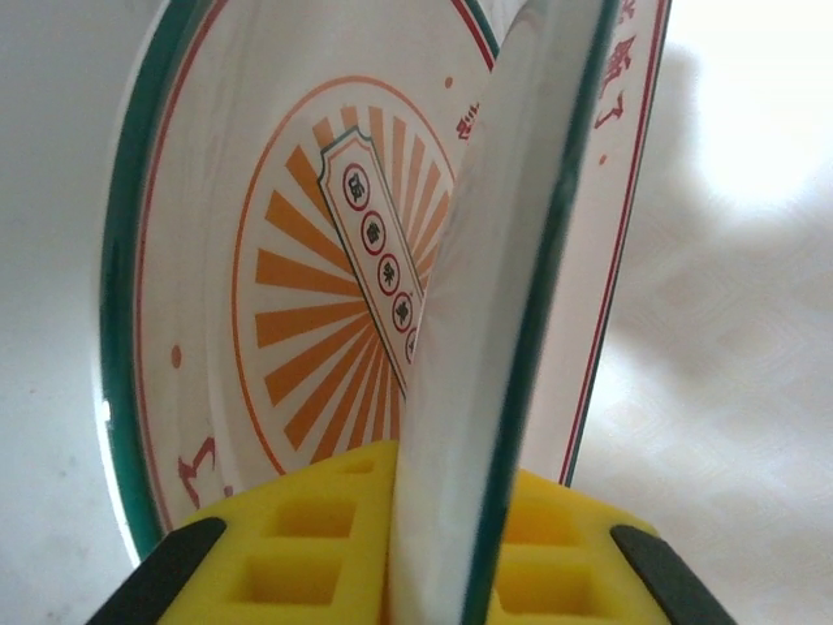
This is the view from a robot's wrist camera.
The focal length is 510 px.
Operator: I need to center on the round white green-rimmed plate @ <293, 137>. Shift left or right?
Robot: left
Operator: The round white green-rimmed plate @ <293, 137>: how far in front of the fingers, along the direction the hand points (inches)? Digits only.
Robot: 1.9
